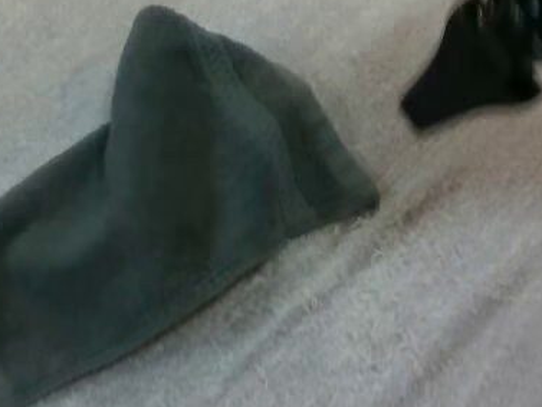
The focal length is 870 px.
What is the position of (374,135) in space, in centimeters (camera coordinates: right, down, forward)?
(6.3, -4.1, 54.3)

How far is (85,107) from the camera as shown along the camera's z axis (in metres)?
0.539

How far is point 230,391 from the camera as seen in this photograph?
1.459 feet

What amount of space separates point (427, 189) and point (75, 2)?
0.262 m

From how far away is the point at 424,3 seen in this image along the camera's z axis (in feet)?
1.988

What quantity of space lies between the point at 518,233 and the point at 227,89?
186mm

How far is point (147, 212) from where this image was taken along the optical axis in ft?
1.533

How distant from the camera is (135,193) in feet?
1.542

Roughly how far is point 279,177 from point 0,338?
0.579 ft

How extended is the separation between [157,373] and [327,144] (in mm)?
173

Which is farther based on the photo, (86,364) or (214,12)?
(214,12)

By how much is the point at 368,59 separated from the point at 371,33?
22 millimetres

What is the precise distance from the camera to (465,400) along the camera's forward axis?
453mm

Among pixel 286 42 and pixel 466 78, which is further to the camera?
pixel 286 42

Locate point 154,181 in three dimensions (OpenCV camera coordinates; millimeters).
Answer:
(-63, -12, 475)

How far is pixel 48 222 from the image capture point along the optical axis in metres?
0.462

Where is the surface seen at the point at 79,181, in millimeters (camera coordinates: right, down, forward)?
(-105, -12, 477)

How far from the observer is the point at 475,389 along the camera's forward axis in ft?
1.499

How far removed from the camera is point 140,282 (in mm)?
456

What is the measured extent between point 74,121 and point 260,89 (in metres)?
0.115
